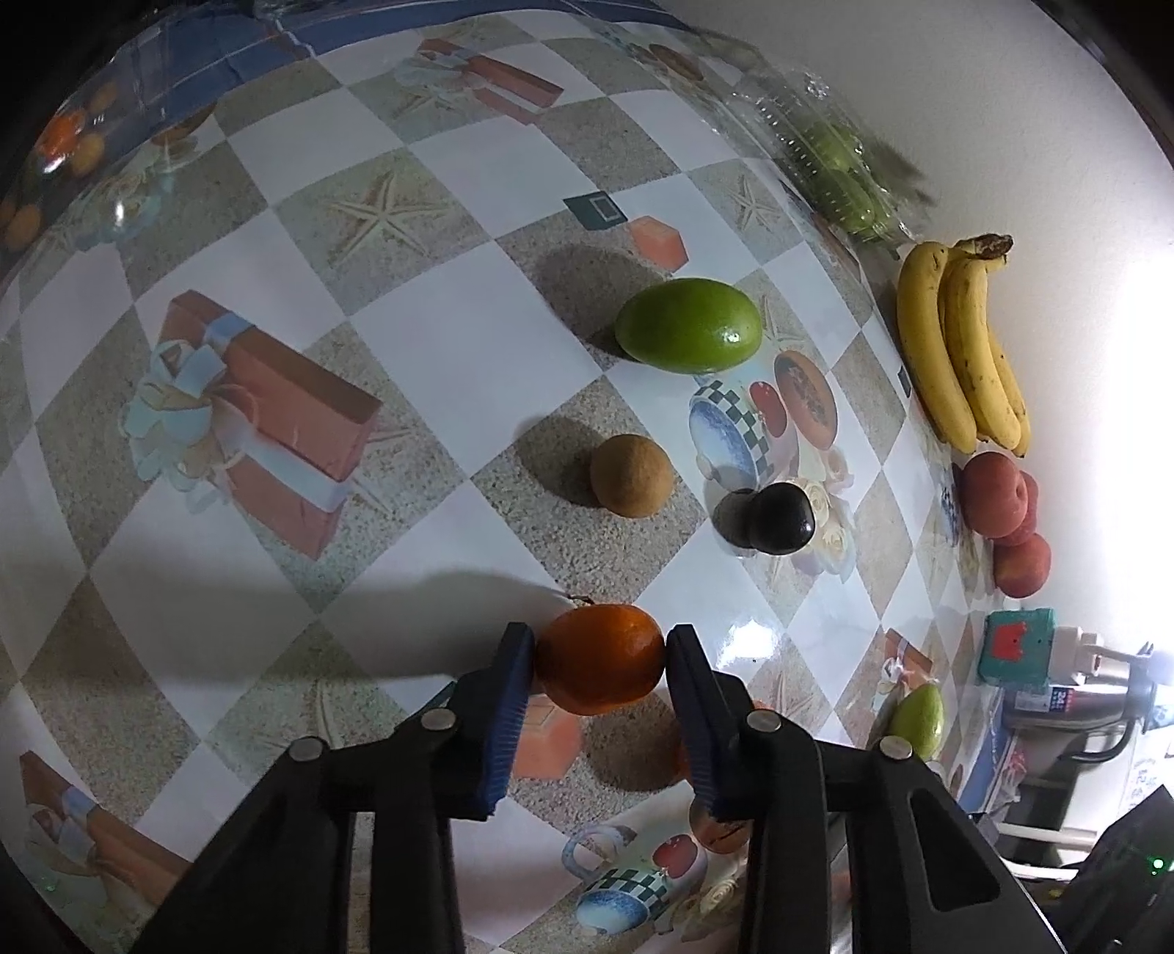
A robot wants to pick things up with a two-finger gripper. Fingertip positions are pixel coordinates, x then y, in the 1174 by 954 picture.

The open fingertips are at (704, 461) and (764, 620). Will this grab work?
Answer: No

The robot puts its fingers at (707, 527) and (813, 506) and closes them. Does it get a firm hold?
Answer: Yes

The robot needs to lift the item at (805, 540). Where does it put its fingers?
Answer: [[737, 443], [792, 594]]

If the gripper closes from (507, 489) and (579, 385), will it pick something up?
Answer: No

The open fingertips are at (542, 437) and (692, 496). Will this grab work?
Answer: Yes

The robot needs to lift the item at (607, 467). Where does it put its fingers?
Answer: [[595, 411], [642, 552]]

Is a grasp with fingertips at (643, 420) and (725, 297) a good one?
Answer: Yes

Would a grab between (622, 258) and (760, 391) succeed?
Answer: Yes

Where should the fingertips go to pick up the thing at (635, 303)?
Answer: [[680, 274], [690, 424]]

